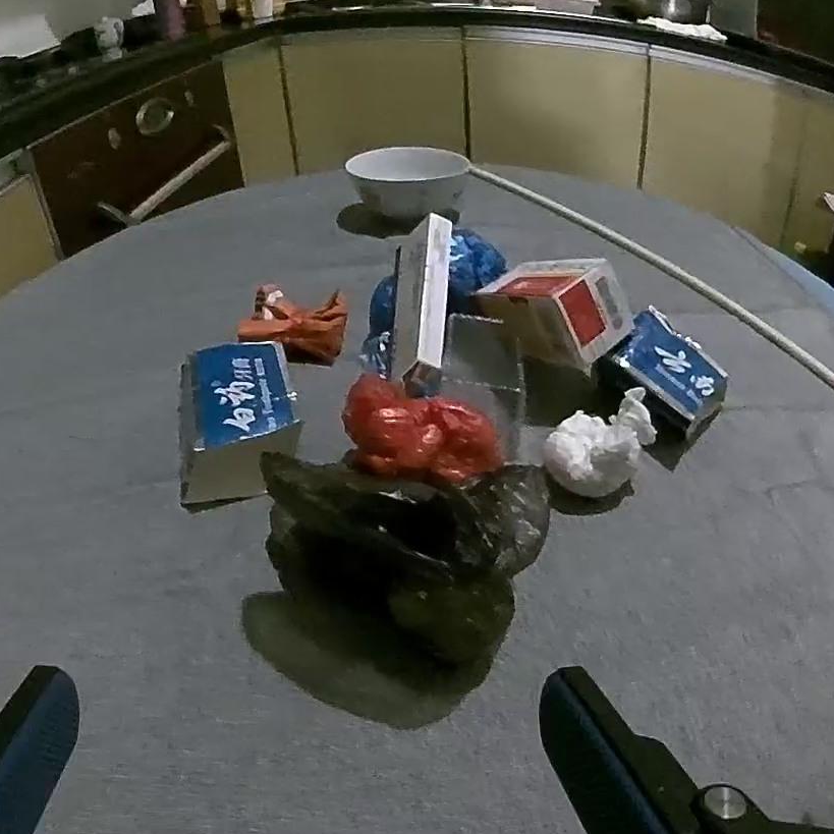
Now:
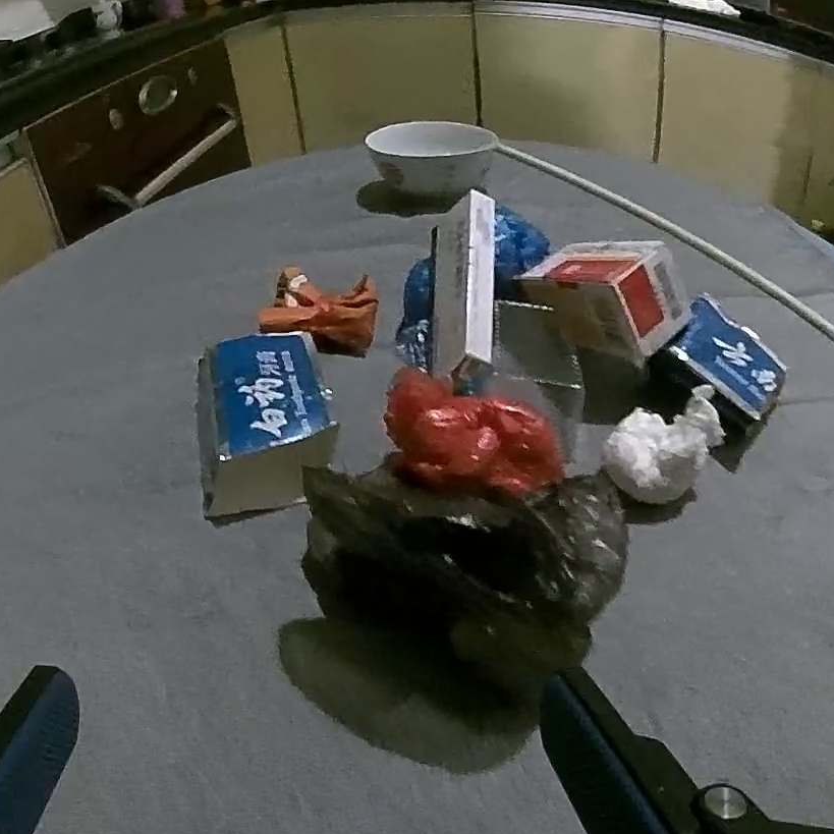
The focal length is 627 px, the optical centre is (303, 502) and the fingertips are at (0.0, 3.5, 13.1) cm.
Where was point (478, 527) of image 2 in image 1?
[405, 500]
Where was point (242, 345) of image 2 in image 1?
[220, 353]
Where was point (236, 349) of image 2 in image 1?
[214, 356]
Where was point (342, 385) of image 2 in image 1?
[311, 390]
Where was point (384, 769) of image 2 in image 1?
[339, 728]
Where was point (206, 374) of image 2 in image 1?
[187, 378]
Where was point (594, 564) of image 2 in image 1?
[514, 538]
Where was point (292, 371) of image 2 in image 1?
[263, 375]
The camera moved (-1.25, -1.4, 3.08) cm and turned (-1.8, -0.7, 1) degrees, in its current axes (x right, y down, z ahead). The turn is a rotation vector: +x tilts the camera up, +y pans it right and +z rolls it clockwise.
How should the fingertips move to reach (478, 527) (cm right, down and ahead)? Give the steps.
Match in image 1: (405, 500)
Lens distortion: small
With the camera's turn undone = (405, 500) rotated by (1.8, 0.7, -1) degrees = (413, 478)
Disparity in x = 413 - 478 = -65 px
Pixels from centre = 413 - 303 = 110 px
Depth = (focal length · move right - pixels from centre · move ahead) / disparity = (627 · (-1.25) - 110 · 3.08) / (-65) = (-783.75 - 338.8) / (-65) = -1122.55 / (-65) = 17.3 cm
Right of the camera = (x - centre x) · depth / focal length = (478 - 303) · 17.3 / 627 = 4.8 cm
Down from the camera = (y - centre y) · depth / focal length = (527 - 502) · 17.3 / 627 = 0.7 cm
From the fingertips = (right, down, depth) - fingertips = (4.8, 0.7, 17.3) - (0.0, 3.5, 13.1) = (4.8, -2.8, 4.2) cm
Between the fingers? no
